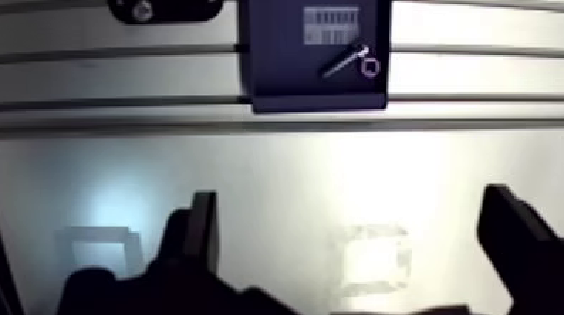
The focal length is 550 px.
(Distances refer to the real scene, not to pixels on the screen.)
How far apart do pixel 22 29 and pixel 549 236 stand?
1.582ft

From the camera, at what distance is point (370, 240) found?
1.913 ft

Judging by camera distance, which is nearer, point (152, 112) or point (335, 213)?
point (152, 112)

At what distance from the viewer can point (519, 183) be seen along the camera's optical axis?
57.3 cm

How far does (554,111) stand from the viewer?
0.549 m

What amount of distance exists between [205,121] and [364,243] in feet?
0.712

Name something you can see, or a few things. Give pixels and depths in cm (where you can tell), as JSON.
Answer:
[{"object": "slotted table", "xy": [536, 21], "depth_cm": 50.3}, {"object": "small ring", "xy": [372, 67]}, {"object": "dark flat tray", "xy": [282, 37], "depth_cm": 48.6}, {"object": "silver bolt", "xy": [343, 63], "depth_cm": 49.3}]

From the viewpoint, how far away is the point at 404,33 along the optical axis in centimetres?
50.0

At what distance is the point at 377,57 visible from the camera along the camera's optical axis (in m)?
0.498

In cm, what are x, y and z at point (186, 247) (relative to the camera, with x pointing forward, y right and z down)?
(13.3, -2.3, 2.2)

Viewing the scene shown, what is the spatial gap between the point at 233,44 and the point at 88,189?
207 millimetres

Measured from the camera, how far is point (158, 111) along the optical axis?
516 millimetres

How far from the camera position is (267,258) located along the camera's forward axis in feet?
1.914

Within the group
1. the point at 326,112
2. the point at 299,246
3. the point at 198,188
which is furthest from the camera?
the point at 299,246

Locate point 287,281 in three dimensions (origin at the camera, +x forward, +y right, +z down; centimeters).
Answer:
(59.8, 0.7, 13.8)

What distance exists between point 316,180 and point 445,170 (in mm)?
138

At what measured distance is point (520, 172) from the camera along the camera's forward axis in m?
0.564
